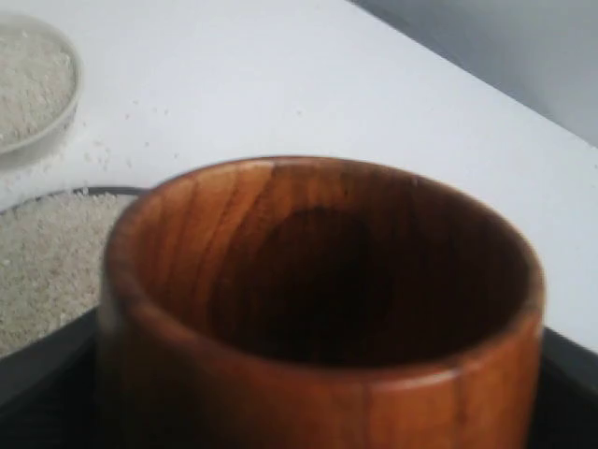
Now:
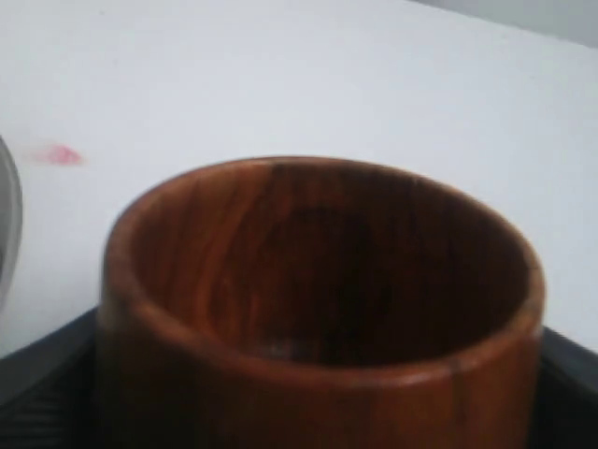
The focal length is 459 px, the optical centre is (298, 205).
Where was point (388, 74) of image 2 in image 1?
[485, 198]
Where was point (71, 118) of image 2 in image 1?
hidden
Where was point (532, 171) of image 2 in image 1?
[564, 307]
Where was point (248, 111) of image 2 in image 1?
hidden
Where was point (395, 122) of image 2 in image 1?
hidden
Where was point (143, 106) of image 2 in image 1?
hidden
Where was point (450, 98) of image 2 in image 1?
[526, 228]
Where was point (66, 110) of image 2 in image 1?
hidden
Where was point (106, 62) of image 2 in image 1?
hidden
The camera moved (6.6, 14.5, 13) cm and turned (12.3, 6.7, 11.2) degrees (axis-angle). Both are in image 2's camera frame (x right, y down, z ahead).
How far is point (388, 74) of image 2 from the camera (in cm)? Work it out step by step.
Match in image 1: (485, 198)
Lens distortion: small
With the camera's turn undone = (485, 198) rotated by (-12.3, -6.7, -11.2) degrees = (432, 265)
Parallax in y = 265 - 74 = 191 px
Pixels from centre = 265 - 205 = 60 px
Depth = (focal length · move down - pixels from centre · move ahead) / parallax = (459 · 14.5 - 60 · 13) / 191 = (6655.5 - 780) / 191 = 5875.5 / 191 = 30.8 cm
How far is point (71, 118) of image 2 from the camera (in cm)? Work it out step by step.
Match in image 1: hidden, so can't triangulate
Depth ≈ 22.9 cm
